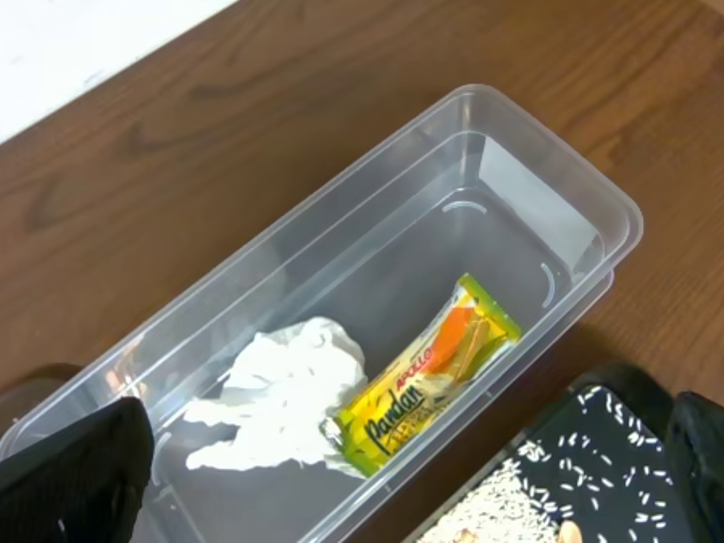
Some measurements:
How far to go forward till I'm level with the snack wrapper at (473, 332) (inches)? A rough figure will do. Reply in plain English.
Answer:
Measured along the approach axis, the fingertips are short of the snack wrapper by 8 in.
If you want to line up with the snack wrapper, is it a left or a right move? Reply in plain English.
Answer:
Aligning the TCP with the snack wrapper requires a shift to the right.
